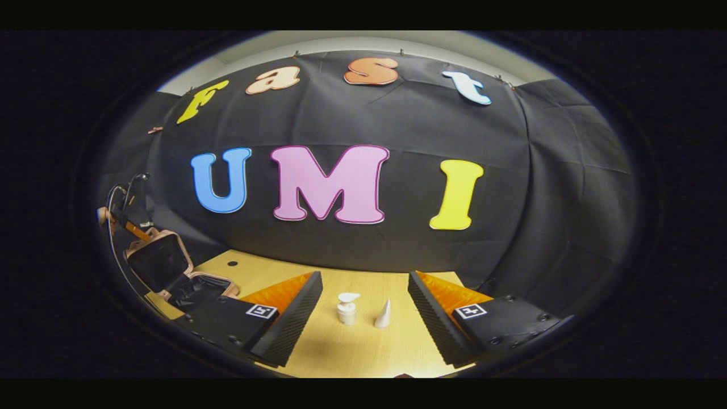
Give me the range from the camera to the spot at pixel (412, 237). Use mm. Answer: 564 millimetres
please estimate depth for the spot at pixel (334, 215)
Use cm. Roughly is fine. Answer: 53 centimetres
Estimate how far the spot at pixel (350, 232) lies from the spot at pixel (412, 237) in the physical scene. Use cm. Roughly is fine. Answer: 21 centimetres
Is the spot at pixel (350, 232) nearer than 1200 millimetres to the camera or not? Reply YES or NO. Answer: YES
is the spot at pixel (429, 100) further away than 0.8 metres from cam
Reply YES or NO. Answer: NO
